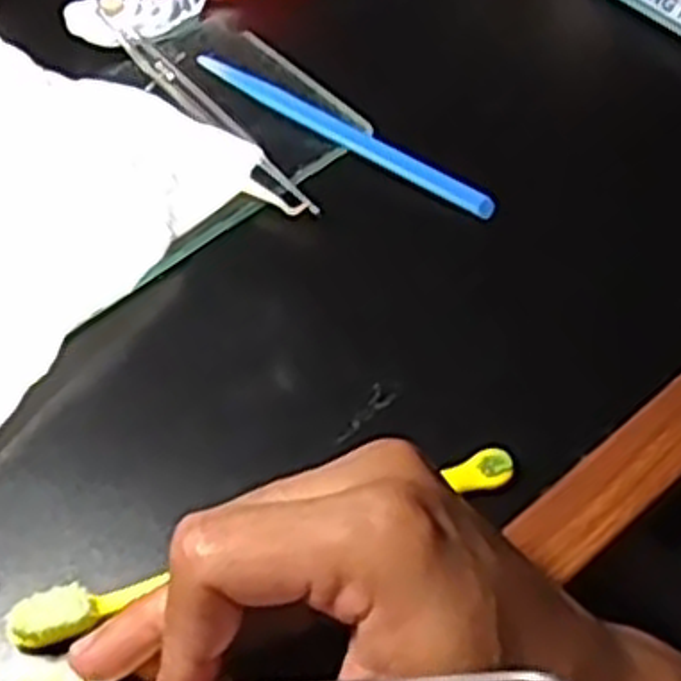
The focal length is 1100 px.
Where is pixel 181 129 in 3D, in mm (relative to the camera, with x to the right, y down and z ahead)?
(-63, -83, 428)

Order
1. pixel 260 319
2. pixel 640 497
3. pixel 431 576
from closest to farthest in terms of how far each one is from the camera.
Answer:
1. pixel 431 576
2. pixel 640 497
3. pixel 260 319

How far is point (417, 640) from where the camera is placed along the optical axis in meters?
0.249

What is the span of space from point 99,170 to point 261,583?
0.216 m

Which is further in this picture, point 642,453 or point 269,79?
point 269,79

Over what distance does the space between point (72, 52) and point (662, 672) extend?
33.5cm

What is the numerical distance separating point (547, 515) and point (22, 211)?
0.714 feet

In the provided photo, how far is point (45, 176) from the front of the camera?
0.417 metres

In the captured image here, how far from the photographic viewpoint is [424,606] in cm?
25.0

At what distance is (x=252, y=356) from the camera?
1.241 feet

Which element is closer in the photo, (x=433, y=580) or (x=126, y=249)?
(x=433, y=580)

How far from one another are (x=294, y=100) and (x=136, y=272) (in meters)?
0.102

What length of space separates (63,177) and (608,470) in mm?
226

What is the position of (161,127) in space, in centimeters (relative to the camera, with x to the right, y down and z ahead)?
(-7.1, -8.4, 42.9)

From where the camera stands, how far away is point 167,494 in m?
0.352

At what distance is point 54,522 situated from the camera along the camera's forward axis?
34.9cm

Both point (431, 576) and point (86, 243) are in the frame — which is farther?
point (86, 243)

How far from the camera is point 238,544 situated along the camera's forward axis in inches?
10.04

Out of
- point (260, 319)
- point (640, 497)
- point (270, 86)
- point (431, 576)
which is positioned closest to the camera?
point (431, 576)

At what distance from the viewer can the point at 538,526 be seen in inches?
13.35

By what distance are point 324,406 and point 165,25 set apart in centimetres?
19.8

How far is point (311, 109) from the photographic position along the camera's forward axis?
1.423 feet

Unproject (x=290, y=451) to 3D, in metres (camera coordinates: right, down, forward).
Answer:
(-0.016, 0.035, 0.360)
